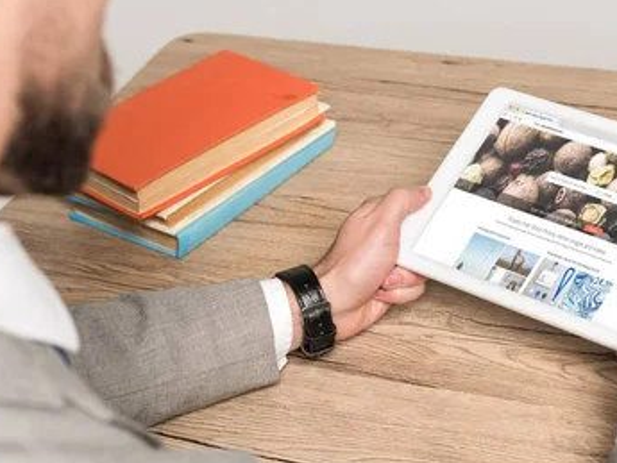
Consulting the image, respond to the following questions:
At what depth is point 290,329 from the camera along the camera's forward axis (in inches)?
49.4

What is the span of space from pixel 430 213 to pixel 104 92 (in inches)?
19.3

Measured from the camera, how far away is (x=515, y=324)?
1.27m

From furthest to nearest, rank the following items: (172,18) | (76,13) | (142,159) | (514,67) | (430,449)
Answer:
1. (172,18)
2. (514,67)
3. (142,159)
4. (430,449)
5. (76,13)

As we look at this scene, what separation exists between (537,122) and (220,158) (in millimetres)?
382

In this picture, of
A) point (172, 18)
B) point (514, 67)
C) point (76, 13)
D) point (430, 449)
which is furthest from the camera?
point (172, 18)

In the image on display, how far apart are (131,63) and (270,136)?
222 centimetres

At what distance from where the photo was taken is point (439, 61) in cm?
171

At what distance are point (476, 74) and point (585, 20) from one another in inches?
63.4

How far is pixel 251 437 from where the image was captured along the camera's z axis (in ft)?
3.84

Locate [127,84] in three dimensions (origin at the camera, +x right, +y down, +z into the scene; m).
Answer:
(-0.26, -0.21, 1.74)

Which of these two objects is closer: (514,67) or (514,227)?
(514,227)

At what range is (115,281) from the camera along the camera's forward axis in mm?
1385

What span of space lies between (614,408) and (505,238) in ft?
0.72

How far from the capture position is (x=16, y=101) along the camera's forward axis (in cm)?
83

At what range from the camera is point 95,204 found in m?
1.45

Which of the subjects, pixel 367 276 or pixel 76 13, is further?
pixel 367 276

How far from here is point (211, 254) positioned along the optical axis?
141 cm

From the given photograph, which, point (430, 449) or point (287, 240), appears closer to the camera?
point (430, 449)

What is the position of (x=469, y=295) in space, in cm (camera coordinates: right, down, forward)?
(18, 7, 132)

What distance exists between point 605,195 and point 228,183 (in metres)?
0.46

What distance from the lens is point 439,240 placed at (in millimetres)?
1302

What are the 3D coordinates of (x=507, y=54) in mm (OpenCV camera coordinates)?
(539, -481, 3220)
